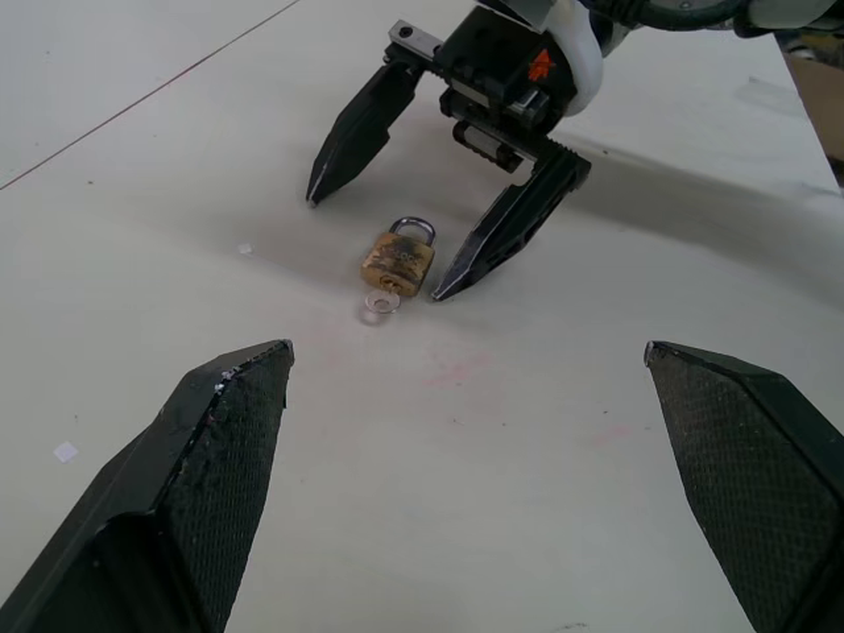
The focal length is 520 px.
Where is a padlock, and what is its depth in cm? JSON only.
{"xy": [398, 259], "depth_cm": 19.9}
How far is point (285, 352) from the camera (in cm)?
9.9
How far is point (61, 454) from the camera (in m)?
0.14
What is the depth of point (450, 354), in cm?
17.9
